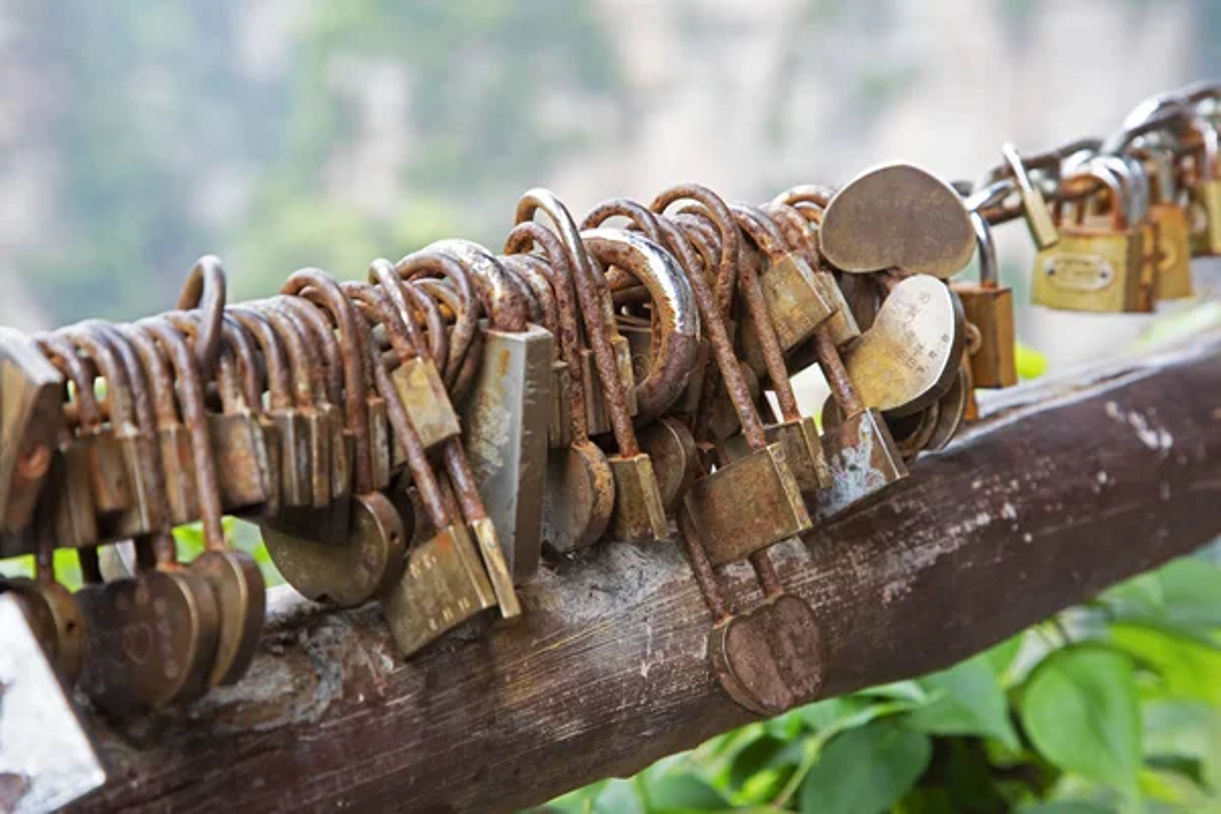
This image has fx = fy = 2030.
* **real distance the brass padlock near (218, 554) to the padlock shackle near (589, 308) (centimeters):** 12.9
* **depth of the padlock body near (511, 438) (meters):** 0.505
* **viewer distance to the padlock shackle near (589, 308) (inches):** 21.2
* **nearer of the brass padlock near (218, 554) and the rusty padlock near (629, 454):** brass padlock
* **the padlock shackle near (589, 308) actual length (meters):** 0.074
